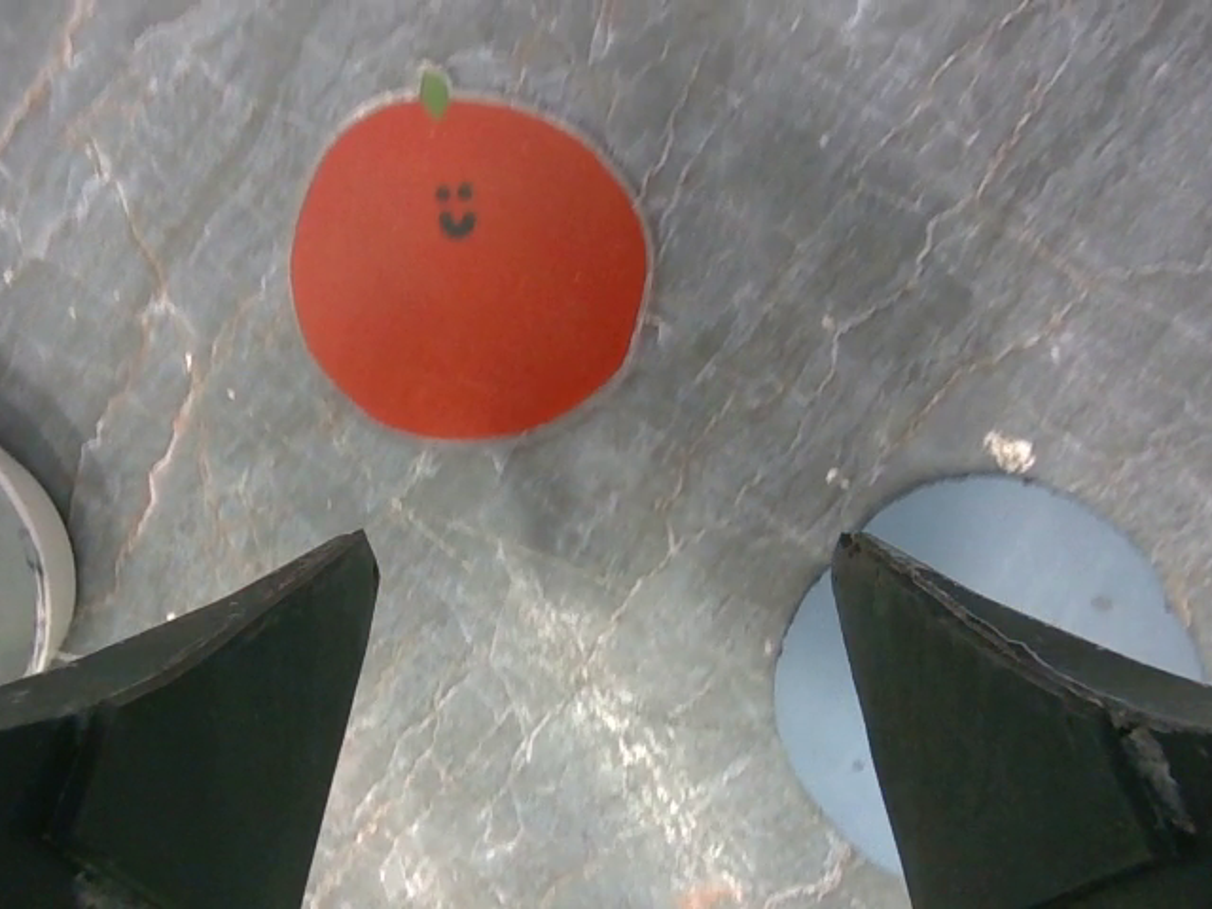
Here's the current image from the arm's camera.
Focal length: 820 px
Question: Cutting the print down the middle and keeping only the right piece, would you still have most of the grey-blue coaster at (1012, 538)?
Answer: yes

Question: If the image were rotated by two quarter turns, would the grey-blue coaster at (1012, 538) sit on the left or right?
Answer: left

